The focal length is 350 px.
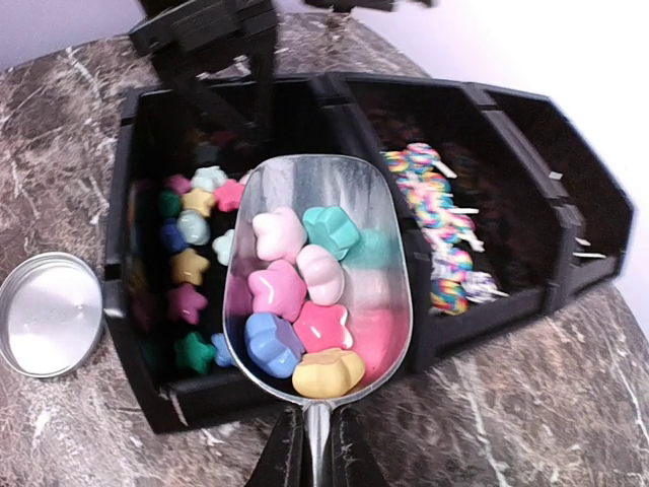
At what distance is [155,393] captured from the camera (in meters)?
0.121

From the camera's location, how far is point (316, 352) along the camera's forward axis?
0.107m

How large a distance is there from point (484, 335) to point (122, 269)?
0.591 ft

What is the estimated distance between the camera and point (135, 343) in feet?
0.366

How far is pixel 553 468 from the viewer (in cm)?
21.8

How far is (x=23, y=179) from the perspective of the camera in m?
0.226

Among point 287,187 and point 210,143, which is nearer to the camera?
point 287,187

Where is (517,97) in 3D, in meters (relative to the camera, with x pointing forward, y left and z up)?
(0.252, -0.179, 0.129)

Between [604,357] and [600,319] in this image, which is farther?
[600,319]

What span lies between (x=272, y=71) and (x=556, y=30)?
45.3 cm

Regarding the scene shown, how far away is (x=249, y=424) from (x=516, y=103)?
32.9 centimetres

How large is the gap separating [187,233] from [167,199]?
0.095 ft

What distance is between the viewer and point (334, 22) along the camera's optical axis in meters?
0.539

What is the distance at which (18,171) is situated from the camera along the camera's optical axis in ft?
0.746

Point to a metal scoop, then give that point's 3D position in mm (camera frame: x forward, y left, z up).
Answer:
(305, 187), at (138, 4, 23)

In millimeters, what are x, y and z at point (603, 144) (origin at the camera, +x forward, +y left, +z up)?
(357, -406, 140)

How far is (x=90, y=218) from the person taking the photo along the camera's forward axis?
230mm

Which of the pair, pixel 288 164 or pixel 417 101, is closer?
pixel 288 164
